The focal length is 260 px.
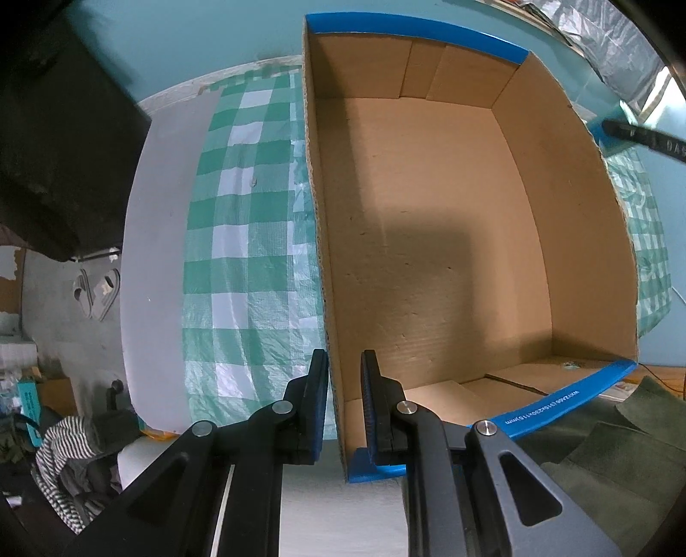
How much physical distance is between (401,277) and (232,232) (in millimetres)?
150

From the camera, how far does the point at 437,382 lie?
0.651 ft

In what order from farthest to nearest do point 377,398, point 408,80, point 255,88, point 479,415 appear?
point 255,88, point 408,80, point 479,415, point 377,398

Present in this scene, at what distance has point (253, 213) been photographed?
0.215 m

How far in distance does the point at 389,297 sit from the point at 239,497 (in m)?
0.180

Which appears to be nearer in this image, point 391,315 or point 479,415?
point 479,415

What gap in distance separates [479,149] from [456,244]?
12.1 cm

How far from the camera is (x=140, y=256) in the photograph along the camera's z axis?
0.690ft

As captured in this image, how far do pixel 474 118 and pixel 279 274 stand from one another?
28.1cm

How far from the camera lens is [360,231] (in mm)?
214

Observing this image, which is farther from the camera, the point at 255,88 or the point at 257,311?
the point at 255,88

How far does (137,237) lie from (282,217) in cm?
16.6

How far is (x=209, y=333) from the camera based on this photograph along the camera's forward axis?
20.2 centimetres

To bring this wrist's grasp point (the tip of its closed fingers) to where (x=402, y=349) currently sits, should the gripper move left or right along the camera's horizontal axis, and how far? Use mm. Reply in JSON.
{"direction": "right", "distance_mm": 49}

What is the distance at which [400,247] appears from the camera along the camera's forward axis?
0.696 ft

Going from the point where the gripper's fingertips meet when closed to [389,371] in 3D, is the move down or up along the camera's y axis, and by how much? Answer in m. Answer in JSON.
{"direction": "down", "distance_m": 0.032}

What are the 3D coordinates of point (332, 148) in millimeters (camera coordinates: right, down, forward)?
(-9, -131, 223)

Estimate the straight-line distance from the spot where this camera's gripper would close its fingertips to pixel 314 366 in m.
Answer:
0.031

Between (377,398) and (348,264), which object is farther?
(348,264)

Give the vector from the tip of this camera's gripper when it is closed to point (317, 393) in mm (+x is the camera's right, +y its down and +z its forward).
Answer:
(-8, 2, -43)

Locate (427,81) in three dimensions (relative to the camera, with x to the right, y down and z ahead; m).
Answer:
(0.090, -0.218, 0.203)

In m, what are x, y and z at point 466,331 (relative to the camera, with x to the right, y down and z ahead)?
(0.106, 0.037, 0.204)

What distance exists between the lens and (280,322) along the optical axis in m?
0.204

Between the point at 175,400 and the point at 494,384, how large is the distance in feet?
0.924

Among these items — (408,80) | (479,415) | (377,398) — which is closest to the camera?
(377,398)

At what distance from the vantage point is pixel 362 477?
0.292ft

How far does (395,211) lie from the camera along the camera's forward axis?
0.216m
